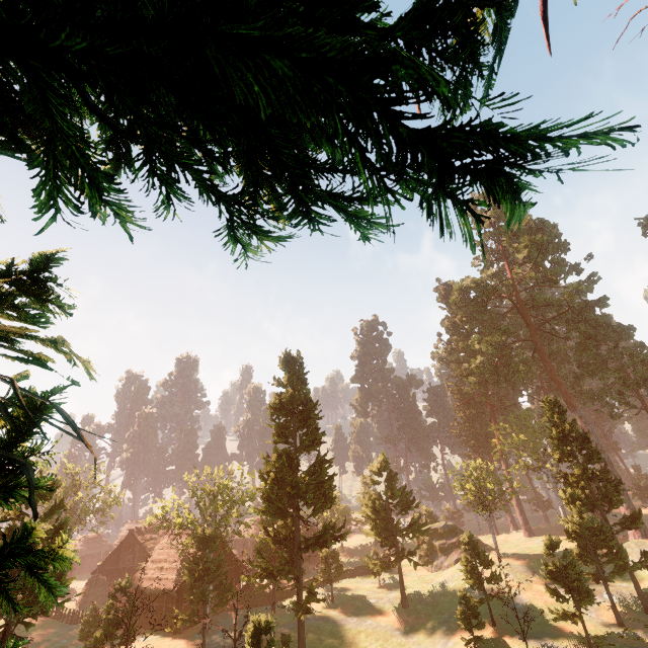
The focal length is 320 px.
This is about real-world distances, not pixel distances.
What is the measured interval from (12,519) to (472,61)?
1112 inches

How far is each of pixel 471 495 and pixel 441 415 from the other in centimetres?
3993

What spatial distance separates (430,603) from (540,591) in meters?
9.93

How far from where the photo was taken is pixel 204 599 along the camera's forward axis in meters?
25.0

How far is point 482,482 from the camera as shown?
1505 inches

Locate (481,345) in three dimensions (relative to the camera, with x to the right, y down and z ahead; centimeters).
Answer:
(2331, 322, 4797)

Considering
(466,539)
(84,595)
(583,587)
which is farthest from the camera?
(84,595)

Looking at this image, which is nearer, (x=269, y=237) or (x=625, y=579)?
(x=269, y=237)

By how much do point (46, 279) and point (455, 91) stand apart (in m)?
4.59

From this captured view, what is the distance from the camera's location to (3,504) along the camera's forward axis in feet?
9.65

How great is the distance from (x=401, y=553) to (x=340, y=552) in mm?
29935

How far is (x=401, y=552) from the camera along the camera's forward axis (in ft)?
103

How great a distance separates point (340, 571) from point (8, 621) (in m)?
27.8

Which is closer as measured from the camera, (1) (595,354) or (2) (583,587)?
(2) (583,587)

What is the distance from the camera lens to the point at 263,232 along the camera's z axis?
2400mm

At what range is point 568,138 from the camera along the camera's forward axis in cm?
175

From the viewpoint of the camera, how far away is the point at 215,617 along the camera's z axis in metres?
33.4

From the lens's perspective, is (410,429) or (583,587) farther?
(410,429)

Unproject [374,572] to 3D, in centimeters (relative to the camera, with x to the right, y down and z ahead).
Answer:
(491, 2435, 3173)

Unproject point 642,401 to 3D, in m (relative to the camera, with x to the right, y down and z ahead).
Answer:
(38.15, 9.28, 38.81)

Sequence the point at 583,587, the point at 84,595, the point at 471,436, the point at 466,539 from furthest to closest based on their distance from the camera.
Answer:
1. the point at 471,436
2. the point at 84,595
3. the point at 466,539
4. the point at 583,587

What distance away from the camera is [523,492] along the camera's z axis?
6944cm

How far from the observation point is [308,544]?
83.0ft
